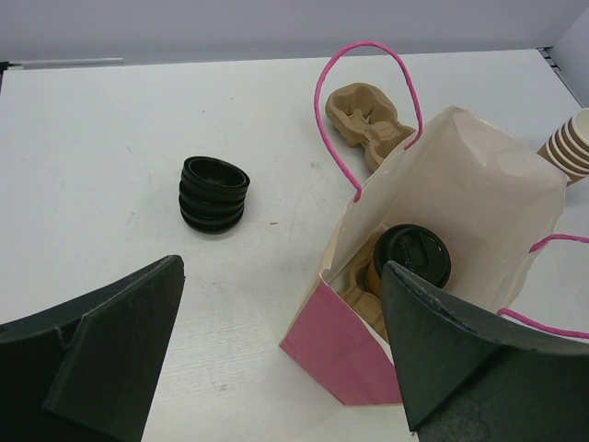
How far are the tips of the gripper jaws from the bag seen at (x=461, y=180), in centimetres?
~27.4 centimetres.
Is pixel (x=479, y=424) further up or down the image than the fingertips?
Down.
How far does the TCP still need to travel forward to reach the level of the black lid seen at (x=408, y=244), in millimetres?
~162 millimetres.
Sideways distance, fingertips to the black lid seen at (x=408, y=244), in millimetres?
Right 133 millimetres.
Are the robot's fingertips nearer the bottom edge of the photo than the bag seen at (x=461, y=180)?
Yes.
